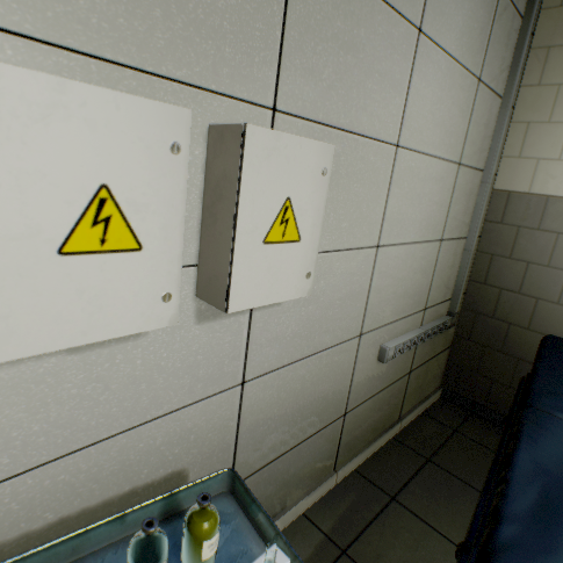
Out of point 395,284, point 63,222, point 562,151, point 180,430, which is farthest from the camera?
point 562,151

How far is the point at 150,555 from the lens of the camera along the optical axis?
3.02 feet

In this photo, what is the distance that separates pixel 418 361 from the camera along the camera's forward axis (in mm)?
2783

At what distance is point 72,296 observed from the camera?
28.9 inches

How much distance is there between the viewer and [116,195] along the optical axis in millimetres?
735

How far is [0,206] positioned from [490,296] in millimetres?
3239

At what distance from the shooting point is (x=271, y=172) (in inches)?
39.5

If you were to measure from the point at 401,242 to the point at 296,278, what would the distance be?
3.42 ft

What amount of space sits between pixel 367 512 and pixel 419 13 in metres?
2.51

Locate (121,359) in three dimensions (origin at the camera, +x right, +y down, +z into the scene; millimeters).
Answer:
(-443, 213, 1035)

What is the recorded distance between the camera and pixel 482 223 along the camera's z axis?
295 cm

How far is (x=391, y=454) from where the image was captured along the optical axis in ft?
8.51

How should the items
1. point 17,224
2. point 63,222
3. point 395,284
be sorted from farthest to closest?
point 395,284 → point 63,222 → point 17,224

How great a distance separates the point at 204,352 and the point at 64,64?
0.87 m

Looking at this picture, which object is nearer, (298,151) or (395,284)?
(298,151)

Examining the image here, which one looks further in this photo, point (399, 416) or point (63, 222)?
point (399, 416)

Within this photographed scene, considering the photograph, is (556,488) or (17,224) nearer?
(17,224)

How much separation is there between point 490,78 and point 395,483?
2590 millimetres

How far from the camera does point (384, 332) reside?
2217mm

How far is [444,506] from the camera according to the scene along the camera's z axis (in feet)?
7.31

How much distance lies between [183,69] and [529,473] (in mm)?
1743

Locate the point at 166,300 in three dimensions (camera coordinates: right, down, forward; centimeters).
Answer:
(-27, 4, 89)

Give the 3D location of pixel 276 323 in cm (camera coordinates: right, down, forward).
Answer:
(-2, 16, 147)
